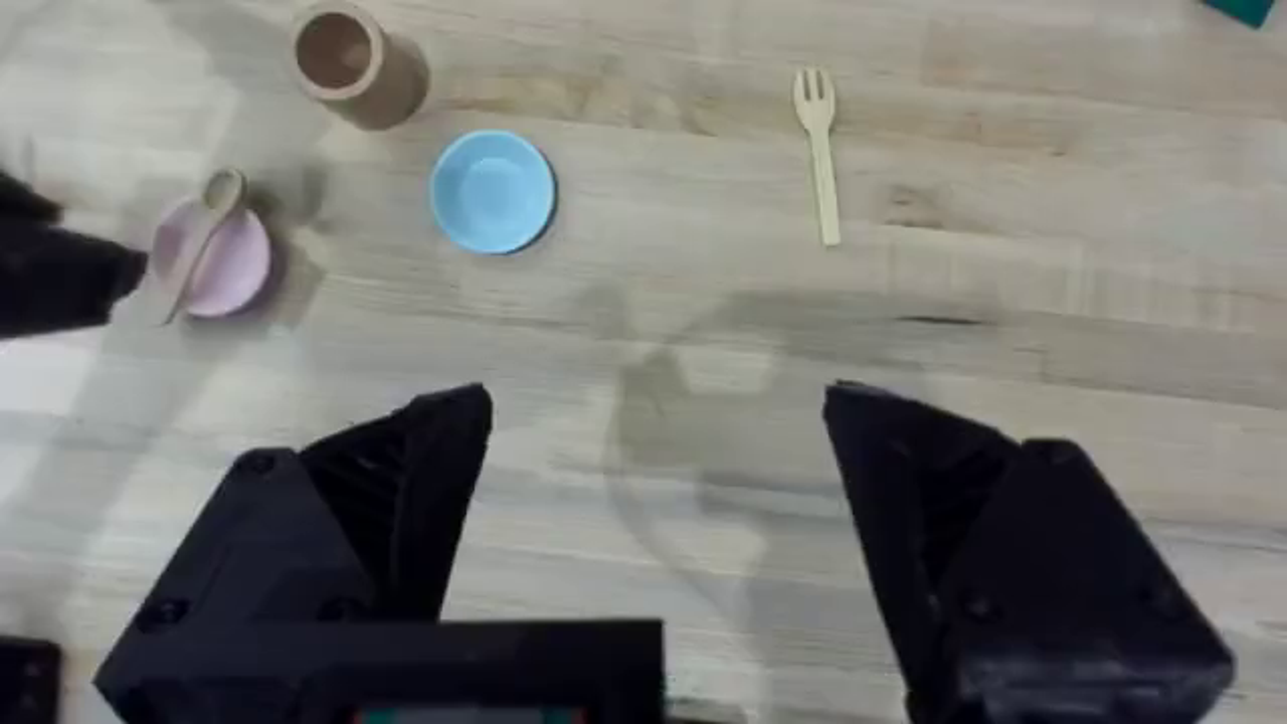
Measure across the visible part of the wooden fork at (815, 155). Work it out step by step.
Actual span ≈ 10.7 cm
Edge pixels: (813, 67), (818, 232)
Apparent span = √((818 − 813)² + (232 − 67)²) = 165 px
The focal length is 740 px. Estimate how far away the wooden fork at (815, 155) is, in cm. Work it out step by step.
Distance from the camera = focal length × actual span / apparent span = 740 × 10.7 / 165 = 48.0 cm
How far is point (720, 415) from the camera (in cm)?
48.4
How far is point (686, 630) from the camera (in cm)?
48.8
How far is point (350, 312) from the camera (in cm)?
48.5
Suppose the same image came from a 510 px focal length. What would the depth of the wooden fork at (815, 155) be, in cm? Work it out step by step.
Distance from the camera = focal length × actual span / apparent span = 510 × 10.7 / 165 = 33.1 cm
